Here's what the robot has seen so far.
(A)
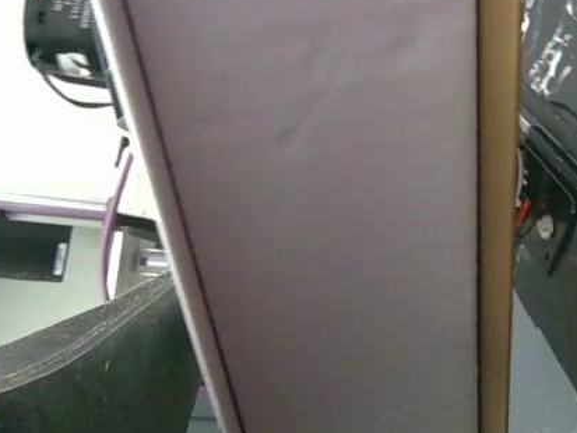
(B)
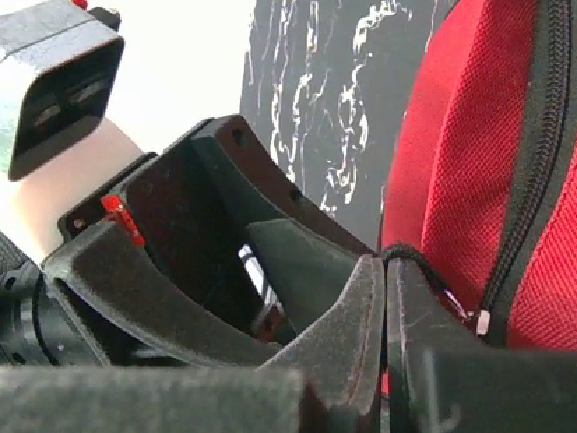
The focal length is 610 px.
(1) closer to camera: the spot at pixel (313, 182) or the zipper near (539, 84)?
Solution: the zipper near (539, 84)
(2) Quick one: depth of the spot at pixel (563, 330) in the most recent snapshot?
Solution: 151 mm
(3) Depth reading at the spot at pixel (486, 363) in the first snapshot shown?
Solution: 99 mm
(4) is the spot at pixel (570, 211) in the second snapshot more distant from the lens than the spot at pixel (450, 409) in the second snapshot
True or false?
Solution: true
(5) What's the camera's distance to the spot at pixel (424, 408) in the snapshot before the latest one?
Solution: 102 mm
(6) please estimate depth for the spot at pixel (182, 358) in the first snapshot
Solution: 134 mm
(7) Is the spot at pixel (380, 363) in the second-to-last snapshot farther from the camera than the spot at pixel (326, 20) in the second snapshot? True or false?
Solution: false
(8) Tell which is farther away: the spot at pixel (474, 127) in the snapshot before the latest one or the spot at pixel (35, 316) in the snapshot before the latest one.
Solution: the spot at pixel (35, 316) in the snapshot before the latest one
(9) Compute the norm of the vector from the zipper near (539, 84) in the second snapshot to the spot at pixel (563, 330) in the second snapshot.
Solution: 66 mm
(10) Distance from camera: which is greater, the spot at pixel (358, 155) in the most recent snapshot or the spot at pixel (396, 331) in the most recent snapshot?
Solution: the spot at pixel (358, 155) in the most recent snapshot
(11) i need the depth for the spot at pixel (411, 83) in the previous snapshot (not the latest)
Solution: 76 mm
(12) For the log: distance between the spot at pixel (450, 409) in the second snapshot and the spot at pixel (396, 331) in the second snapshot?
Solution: 60 mm
